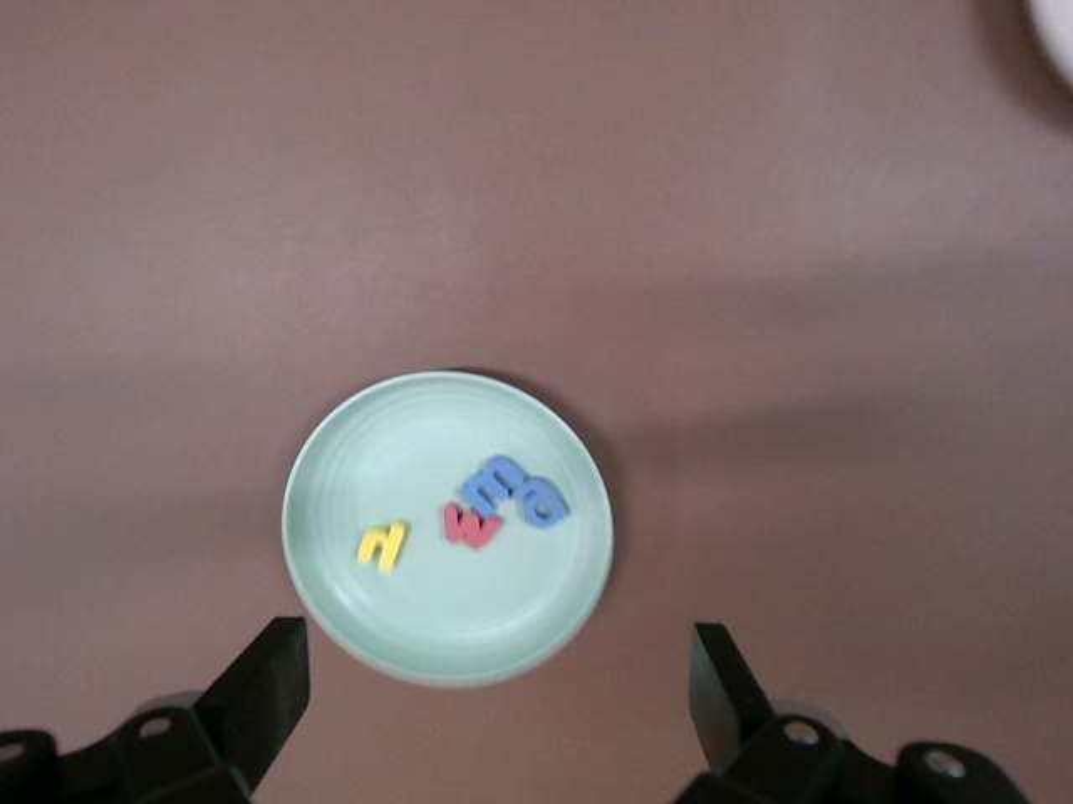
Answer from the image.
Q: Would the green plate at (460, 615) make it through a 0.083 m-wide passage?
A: No
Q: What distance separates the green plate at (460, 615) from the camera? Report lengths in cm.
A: 42.6
